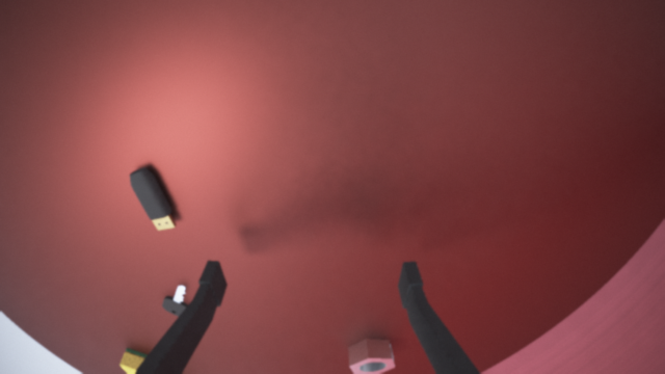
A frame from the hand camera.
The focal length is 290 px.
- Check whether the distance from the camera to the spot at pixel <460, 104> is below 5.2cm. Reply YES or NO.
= NO
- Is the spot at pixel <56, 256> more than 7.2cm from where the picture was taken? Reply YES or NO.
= YES
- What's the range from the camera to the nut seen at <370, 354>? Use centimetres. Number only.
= 21.3
